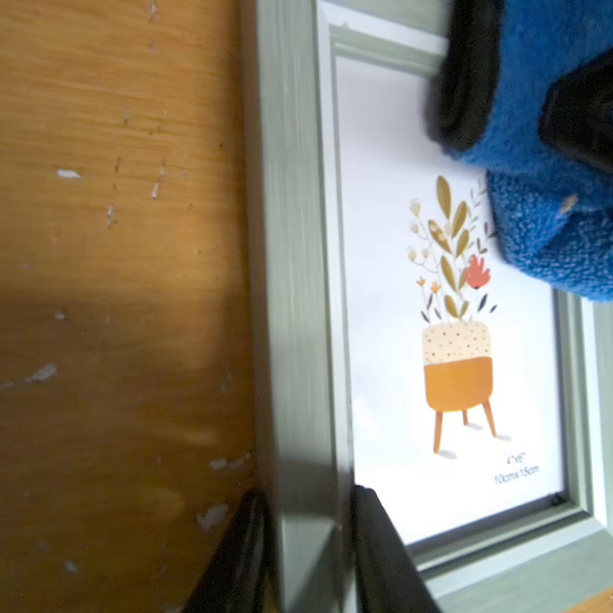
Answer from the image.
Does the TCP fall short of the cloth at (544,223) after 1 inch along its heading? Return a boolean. True
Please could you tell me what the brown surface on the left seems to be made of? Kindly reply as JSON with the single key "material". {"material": "wood"}
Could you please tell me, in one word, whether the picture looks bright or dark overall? Bright
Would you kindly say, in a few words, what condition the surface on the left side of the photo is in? Scuffed, with pale chips
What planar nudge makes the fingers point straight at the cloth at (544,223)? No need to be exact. 3 inches right, 2 inches up.
